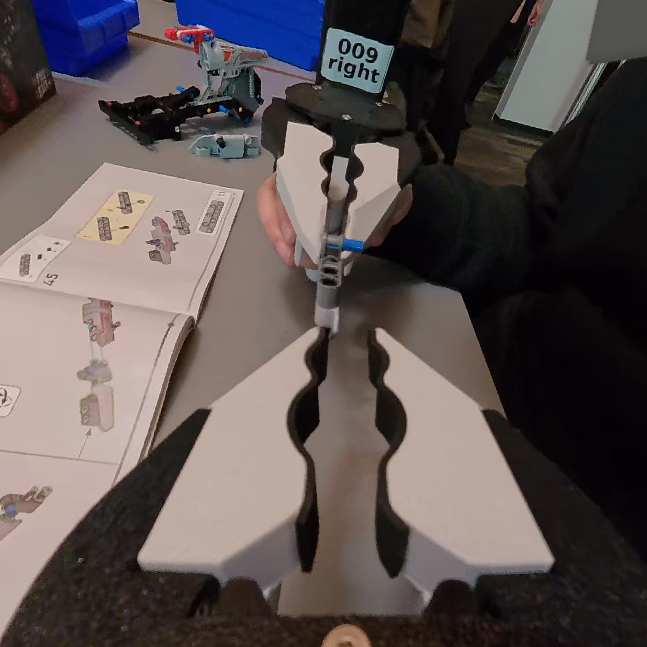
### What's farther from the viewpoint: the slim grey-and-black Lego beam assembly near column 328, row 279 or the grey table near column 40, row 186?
The grey table.

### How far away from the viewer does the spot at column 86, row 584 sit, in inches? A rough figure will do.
Around 2 in.

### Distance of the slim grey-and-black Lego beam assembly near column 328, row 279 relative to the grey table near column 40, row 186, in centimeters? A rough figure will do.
Around 32 cm.

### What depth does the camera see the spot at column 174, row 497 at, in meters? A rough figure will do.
Around 0.07 m.

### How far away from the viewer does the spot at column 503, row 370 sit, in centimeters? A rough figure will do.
Around 32 cm.

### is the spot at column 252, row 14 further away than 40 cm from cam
Yes.

